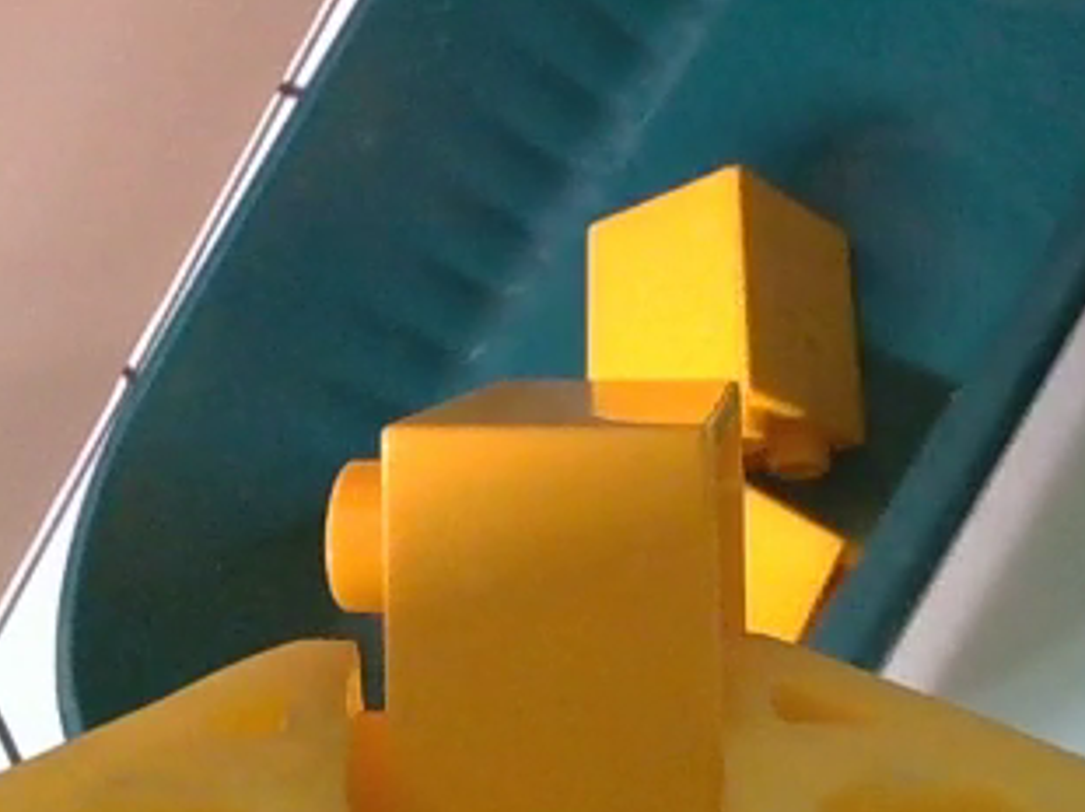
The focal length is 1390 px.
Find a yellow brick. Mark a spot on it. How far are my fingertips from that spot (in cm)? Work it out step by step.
Where the fingertips would meet: at (530, 717), depth ≈ 9.3 cm
Yellow brick: at (715, 281), depth ≈ 21.3 cm
Ahead = object depth - fingertip depth = 21.3 - 9.3 = 12.0 cm
Right of the fingertips ≈ 3.1 cm
Down from the fingertips ≈ -2.3 cm
Total distance = √(ahead² + right² + down²) = √(12.0² + 3.1² + (-2.3)²) = 12.6 cm
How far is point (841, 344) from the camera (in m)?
0.224
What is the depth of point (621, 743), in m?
0.073
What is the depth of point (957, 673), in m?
0.129
